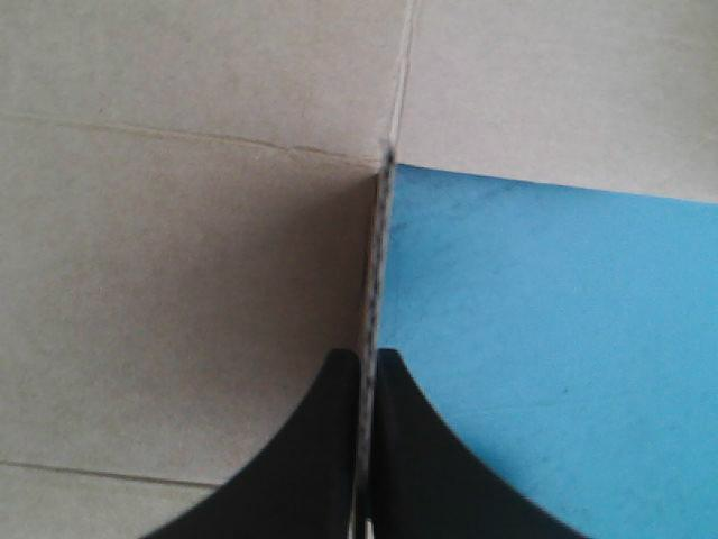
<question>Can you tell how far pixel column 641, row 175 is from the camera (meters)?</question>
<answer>About 0.198m.</answer>
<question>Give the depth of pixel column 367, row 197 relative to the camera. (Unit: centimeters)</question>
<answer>About 18.8cm.</answer>
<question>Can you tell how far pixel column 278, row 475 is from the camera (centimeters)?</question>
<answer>About 7.3cm.</answer>
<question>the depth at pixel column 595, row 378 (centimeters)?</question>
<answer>About 20.9cm.</answer>
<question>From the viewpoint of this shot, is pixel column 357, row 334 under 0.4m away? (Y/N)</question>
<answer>Y.</answer>
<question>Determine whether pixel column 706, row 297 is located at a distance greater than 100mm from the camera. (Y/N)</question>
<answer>Y.</answer>
